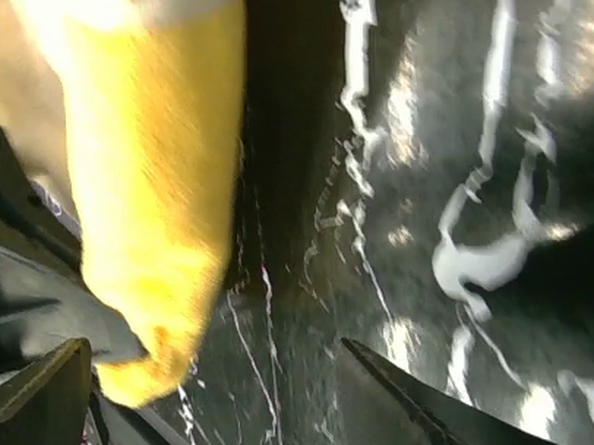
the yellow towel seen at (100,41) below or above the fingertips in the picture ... Above
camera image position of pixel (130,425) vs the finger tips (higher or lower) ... Lower
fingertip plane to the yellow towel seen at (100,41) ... 48 mm
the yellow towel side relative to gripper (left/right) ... Left
